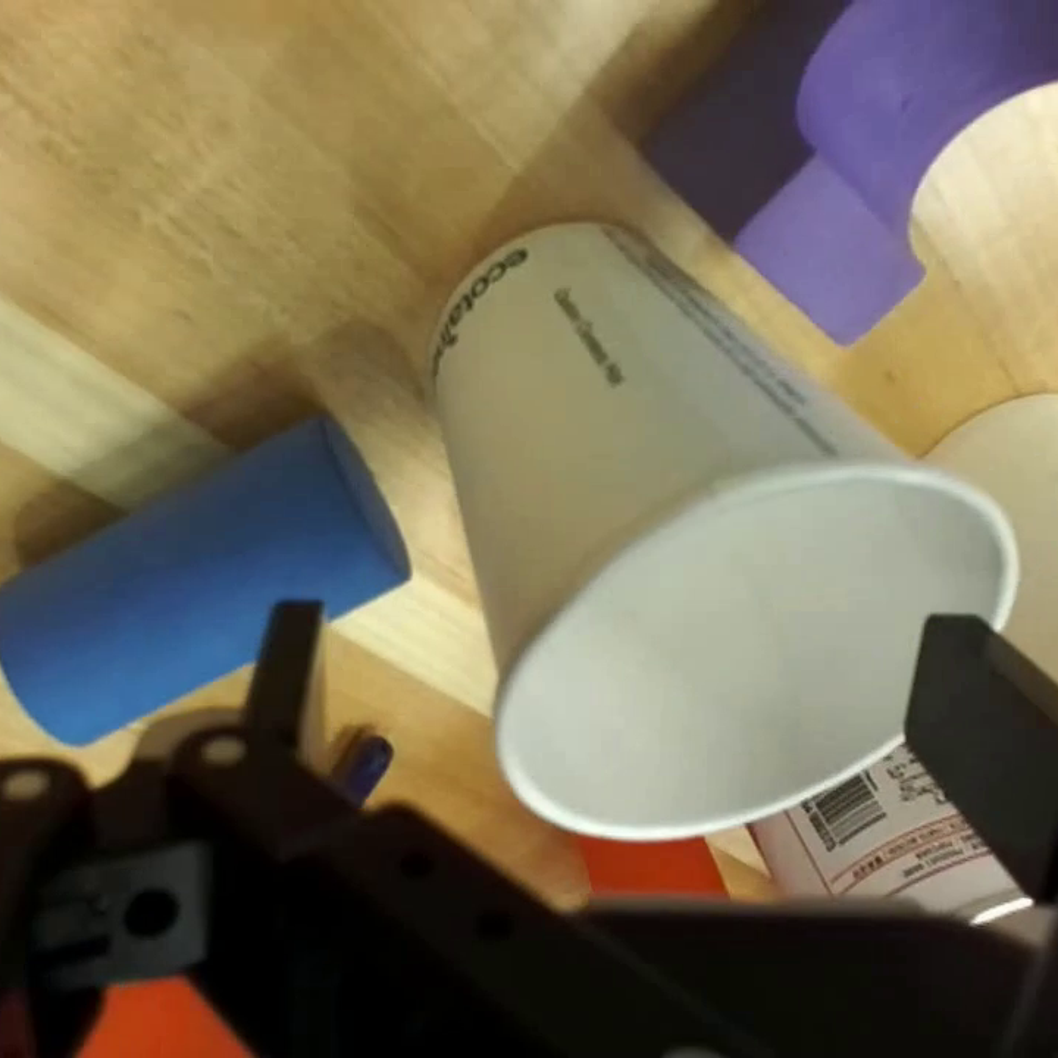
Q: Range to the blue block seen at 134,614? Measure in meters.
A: 0.193m.
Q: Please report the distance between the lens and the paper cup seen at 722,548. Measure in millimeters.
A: 186mm.
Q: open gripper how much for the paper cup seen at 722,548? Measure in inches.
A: 3.6in.
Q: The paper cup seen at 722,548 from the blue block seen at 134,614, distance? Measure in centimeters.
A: 10.4cm.
